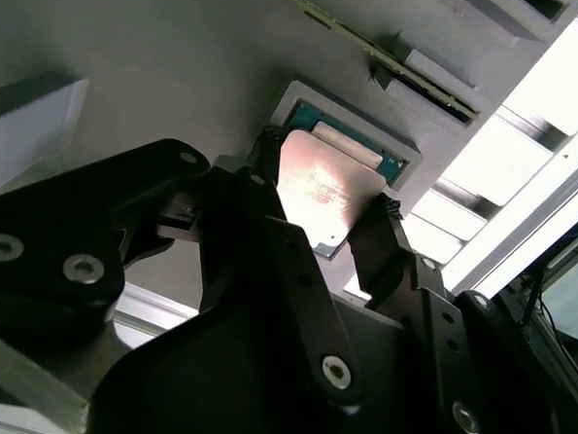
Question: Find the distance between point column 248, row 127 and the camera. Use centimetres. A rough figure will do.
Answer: I'd estimate 15 centimetres.

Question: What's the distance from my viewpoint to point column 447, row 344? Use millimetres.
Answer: Somewhere near 84 millimetres.

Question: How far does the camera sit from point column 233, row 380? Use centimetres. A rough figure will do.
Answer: That's 6 centimetres.

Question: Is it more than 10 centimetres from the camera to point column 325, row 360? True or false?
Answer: false

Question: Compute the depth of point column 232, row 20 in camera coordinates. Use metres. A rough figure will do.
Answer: About 0.13 metres.

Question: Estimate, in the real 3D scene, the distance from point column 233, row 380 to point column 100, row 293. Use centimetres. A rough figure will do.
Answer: I get 3 centimetres.

